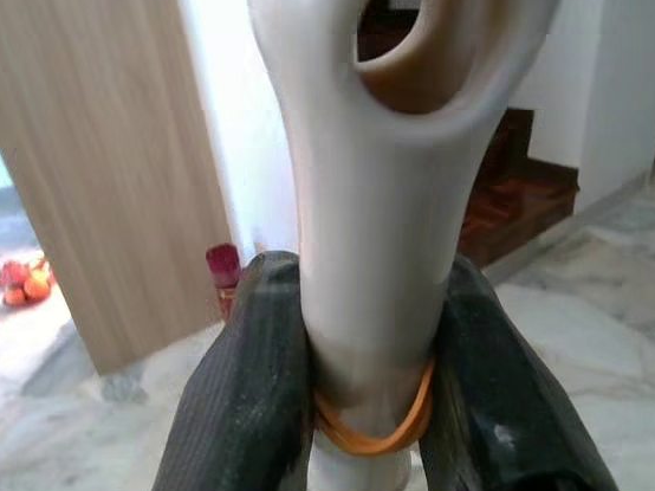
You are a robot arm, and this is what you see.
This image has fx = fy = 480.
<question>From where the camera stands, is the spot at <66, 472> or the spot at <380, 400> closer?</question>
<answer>spot at <380, 400></answer>
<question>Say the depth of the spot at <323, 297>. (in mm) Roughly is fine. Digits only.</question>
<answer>64</answer>
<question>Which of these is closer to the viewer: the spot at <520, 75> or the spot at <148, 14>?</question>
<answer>spot at <520, 75></answer>
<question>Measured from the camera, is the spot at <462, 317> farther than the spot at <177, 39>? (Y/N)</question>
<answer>N</answer>
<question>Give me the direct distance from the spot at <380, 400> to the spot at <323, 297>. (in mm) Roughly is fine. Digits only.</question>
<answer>19</answer>
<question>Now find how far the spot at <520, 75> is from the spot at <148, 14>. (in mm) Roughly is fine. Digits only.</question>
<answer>1156</answer>
